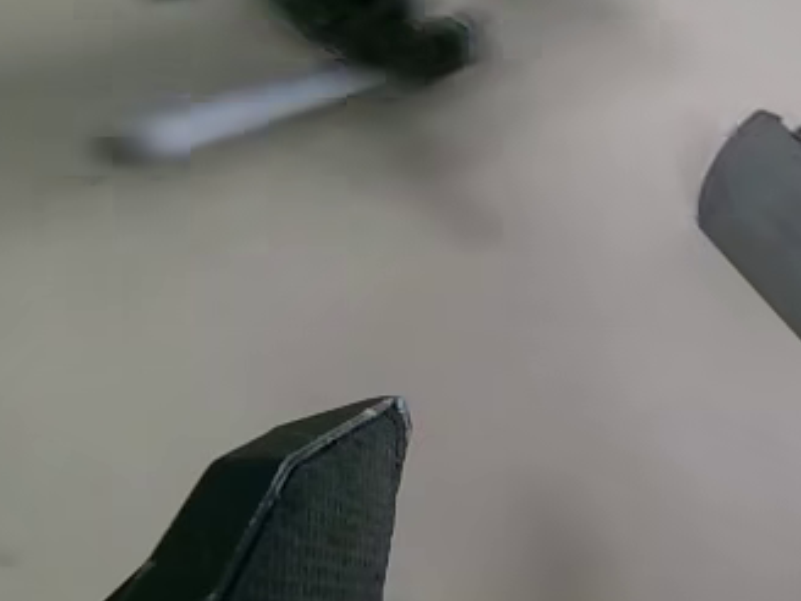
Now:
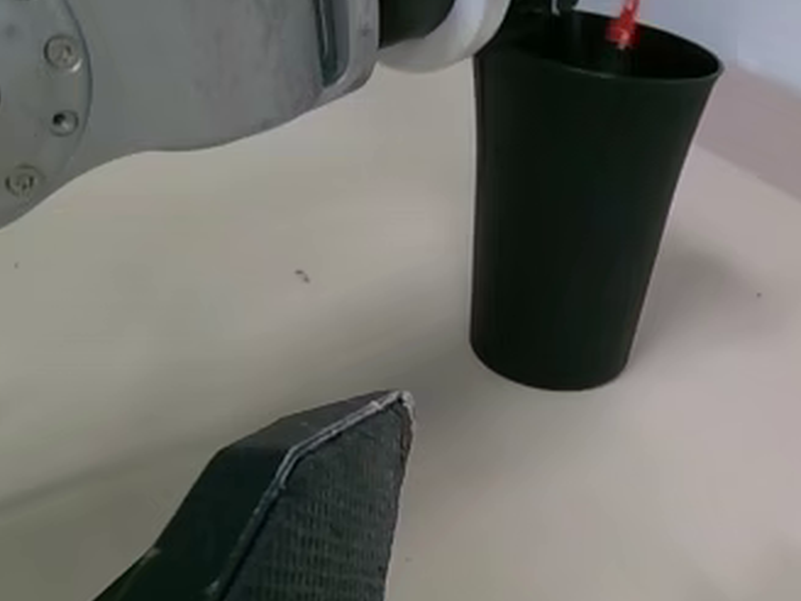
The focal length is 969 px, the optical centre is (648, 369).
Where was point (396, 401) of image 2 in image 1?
on the gripper
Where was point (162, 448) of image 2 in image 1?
out of view
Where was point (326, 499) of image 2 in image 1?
on the gripper
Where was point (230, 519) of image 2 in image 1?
on the gripper
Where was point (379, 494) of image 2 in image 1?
on the gripper
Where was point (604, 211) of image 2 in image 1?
out of view
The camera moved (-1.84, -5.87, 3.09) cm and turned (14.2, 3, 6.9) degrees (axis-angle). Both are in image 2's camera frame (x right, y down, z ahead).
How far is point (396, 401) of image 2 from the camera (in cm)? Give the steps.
In image 1: it moves with the camera, so can't triangulate
Estimated depth ≈ 10.1 cm
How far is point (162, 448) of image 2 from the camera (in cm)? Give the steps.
In image 1: out of view, so can't triangulate
Estimated depth ≈ 26.5 cm
